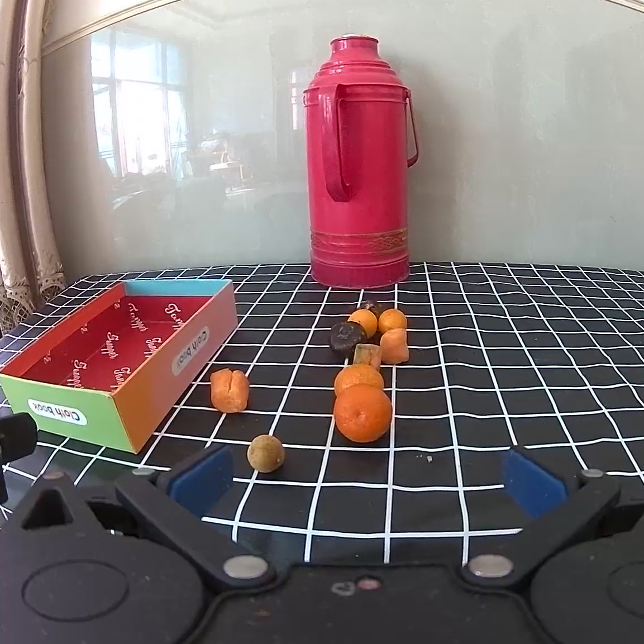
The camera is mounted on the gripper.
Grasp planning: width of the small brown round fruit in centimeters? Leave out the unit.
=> 2.5
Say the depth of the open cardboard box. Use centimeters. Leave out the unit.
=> 25.9
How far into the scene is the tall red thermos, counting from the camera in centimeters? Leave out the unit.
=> 48.6
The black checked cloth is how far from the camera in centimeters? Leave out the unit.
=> 38.2
